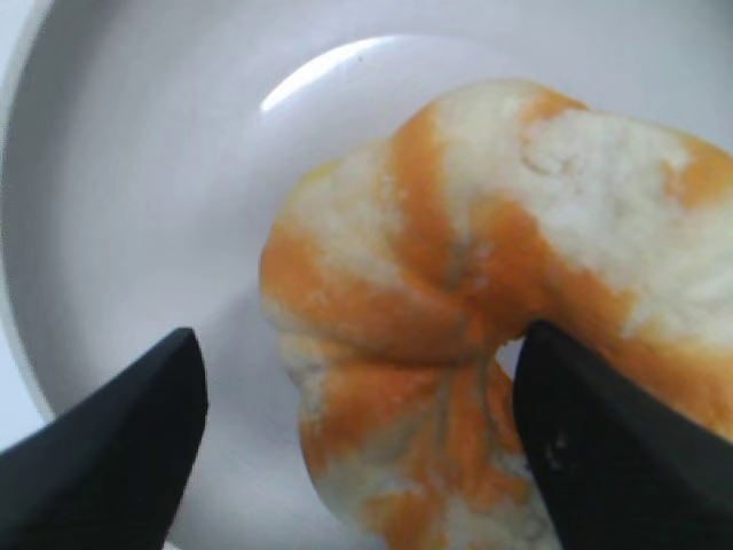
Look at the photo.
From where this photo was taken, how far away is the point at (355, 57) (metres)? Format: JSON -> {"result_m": 0.161}
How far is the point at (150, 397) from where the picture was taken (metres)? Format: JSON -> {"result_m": 0.093}
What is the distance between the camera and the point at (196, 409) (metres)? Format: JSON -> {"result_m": 0.115}
